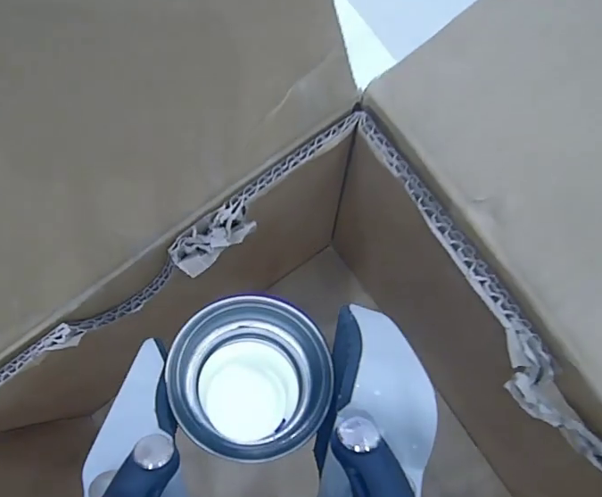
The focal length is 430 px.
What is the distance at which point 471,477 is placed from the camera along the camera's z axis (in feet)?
0.886

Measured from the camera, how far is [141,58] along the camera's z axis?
0.123m

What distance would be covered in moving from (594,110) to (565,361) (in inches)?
3.42

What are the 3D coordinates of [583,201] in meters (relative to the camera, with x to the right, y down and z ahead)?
(0.096, -0.015, 0.154)

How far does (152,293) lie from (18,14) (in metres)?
0.113

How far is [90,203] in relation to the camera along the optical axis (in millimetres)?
141

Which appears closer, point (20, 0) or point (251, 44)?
point (20, 0)

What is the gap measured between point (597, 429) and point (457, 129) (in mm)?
116

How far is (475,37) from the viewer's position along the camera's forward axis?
0.554 ft

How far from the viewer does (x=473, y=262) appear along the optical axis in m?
0.160

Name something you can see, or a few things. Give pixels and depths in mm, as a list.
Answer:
- can (248,424): 90 mm

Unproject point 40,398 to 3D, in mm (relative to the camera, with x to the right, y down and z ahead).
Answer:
(-132, 76, 198)

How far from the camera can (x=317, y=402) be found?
0.096 metres

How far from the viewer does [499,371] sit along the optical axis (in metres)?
0.178

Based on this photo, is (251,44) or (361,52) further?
(361,52)

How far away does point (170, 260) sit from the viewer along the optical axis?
17.7 centimetres

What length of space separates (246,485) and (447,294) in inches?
7.69

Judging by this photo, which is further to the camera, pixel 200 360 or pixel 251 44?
pixel 251 44
